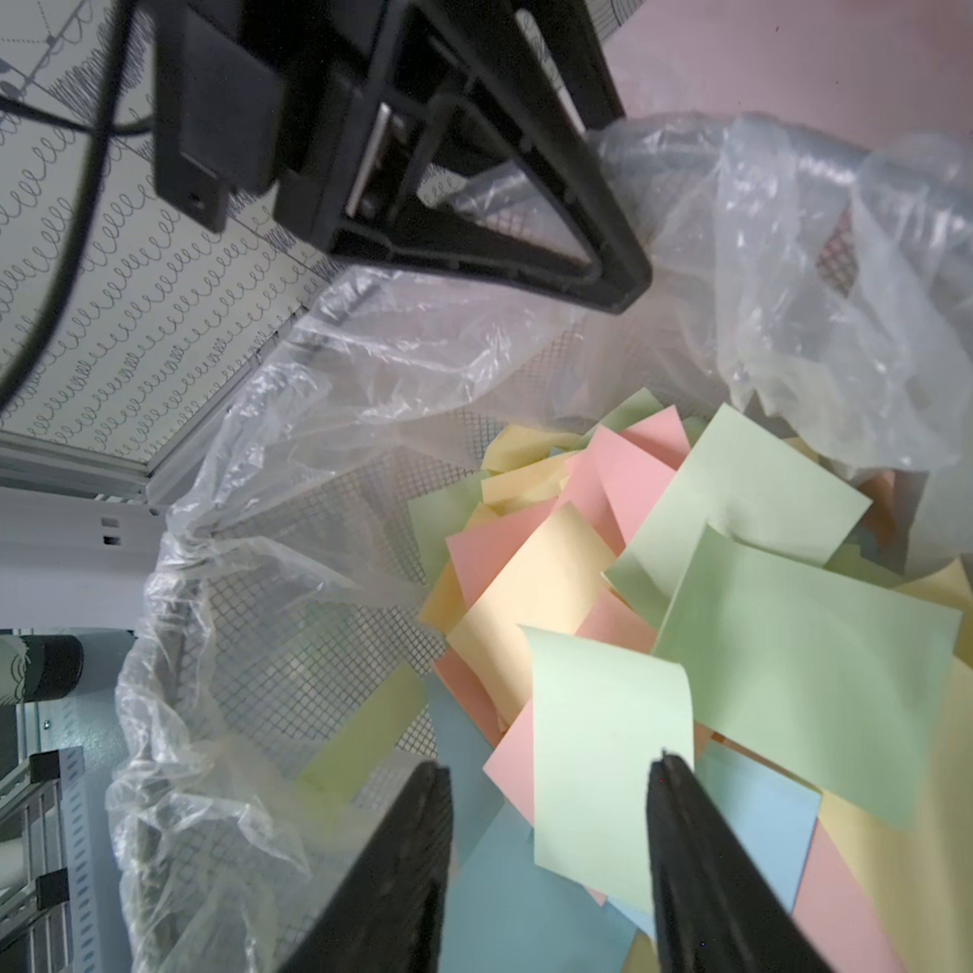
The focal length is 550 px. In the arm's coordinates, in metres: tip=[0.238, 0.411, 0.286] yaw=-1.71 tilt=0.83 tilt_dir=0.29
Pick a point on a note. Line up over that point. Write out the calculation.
Note: pixel (614, 715)
Spot straight below the gripper: (637, 735)
Offset right in the picture ≈ -0.007 m
Offset up in the picture ≈ 0.004 m
Picture right, in the arm's axes = (cos(yaw), sin(yaw)) = (cos(-1.71), sin(-1.71)) = (-0.139, -0.990)
Picture up, in the arm's axes = (-sin(yaw), cos(yaw)) = (0.990, -0.139)
Move = offset right * picture right + offset up * picture up = -0.007 * (-0.139, -0.990) + 0.004 * (0.990, -0.139) = (0.005, 0.006) m
New position = tip + move = (0.238, 0.411) + (0.005, 0.006) = (0.243, 0.417) m
Length of the move = sqrt(0.005^2 + 0.006^2) = 0.008 m
Lined up before the move (within 0.02 m)? 0.008 < 0.02, so yes
